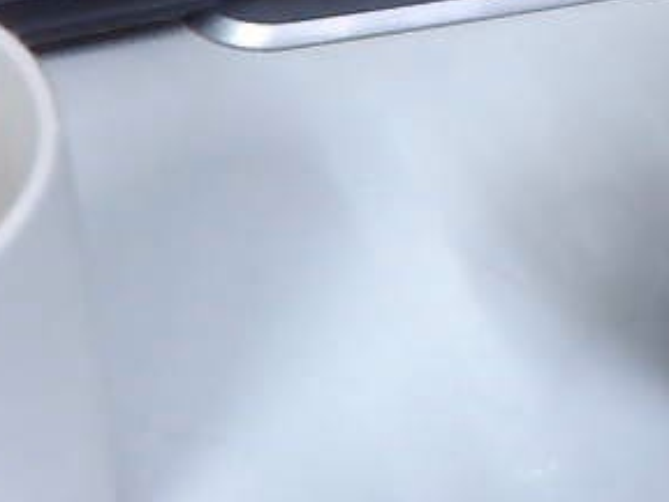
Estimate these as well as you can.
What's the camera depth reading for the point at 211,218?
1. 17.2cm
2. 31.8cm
2.
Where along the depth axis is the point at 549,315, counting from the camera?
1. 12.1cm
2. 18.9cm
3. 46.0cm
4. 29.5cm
4.
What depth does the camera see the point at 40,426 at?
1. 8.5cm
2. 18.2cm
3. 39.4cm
2.
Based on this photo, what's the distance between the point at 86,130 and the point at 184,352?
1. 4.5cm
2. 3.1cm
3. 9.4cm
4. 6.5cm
3.
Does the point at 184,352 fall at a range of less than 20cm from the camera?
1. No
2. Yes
1.
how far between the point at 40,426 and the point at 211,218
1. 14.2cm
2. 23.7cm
1.
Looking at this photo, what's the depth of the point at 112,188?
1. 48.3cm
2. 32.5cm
2.
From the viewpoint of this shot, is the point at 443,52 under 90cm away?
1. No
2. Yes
2.
